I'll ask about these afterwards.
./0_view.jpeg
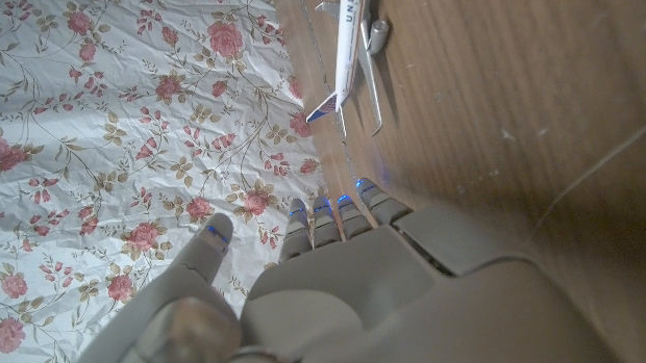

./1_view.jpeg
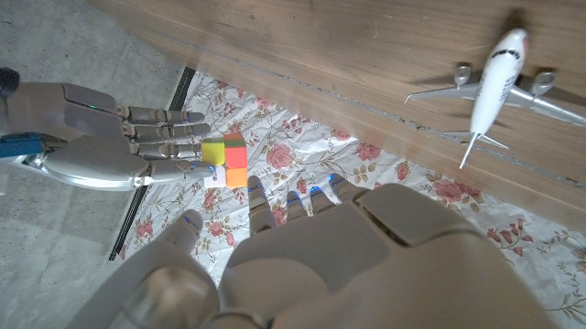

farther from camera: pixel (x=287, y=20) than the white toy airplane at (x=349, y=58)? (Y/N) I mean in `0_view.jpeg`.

Y

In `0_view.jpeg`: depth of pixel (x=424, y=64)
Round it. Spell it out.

Twelve centimetres

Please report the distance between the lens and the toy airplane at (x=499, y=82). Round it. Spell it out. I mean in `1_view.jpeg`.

Thirteen centimetres

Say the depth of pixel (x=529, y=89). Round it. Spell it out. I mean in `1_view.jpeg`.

Fourteen centimetres

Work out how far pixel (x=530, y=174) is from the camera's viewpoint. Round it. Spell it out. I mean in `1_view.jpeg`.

Twenty-eight centimetres

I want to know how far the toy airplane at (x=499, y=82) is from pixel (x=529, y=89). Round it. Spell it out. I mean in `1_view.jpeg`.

Three centimetres

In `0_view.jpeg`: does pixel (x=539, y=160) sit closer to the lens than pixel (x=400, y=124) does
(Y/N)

Y

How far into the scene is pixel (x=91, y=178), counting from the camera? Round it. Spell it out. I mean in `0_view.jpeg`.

Forty-nine centimetres

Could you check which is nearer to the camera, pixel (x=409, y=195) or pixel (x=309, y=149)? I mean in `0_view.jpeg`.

Pixel (x=409, y=195)

